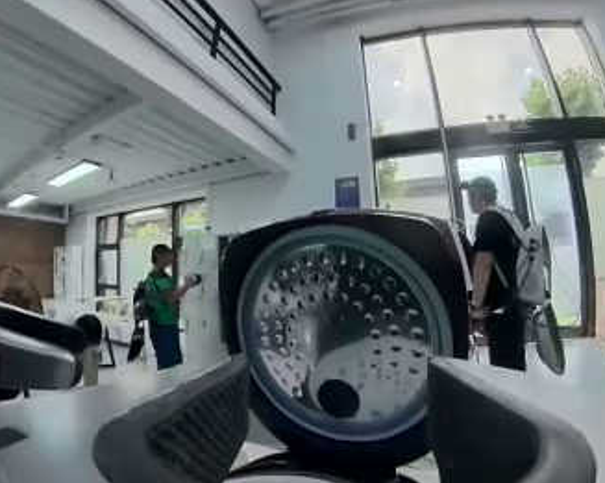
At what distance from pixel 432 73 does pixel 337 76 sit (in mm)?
1296

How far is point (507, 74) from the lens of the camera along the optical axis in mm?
2757

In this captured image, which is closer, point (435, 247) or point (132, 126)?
point (435, 247)

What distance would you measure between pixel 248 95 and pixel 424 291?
9.158 feet

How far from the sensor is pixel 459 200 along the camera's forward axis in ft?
9.727

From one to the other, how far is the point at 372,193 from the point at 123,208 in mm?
4622

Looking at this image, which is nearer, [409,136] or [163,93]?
[163,93]

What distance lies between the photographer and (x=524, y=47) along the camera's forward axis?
8.713 ft

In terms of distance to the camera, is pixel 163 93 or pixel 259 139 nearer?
pixel 163 93

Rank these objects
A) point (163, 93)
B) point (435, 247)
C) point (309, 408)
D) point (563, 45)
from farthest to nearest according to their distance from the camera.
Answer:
1. point (563, 45)
2. point (163, 93)
3. point (309, 408)
4. point (435, 247)

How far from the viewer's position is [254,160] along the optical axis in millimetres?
3122

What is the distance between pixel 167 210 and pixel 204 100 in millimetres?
3056

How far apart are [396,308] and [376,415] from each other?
118 mm

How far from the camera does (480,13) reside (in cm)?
273.8

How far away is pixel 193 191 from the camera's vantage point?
13.881 ft

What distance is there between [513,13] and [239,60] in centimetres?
387.4

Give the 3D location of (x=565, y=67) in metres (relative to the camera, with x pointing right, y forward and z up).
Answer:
(3.534, 2.422, 2.369)

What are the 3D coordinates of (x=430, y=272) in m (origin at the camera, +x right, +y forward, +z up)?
(0.106, 0.219, -0.027)

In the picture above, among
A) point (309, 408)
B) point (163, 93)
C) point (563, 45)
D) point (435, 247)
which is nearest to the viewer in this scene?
point (435, 247)

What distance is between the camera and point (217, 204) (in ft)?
12.853

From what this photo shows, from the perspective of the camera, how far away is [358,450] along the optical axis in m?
0.252

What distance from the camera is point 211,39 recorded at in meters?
2.370

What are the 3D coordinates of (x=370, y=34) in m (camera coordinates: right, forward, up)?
(0.943, 3.406, 3.042)
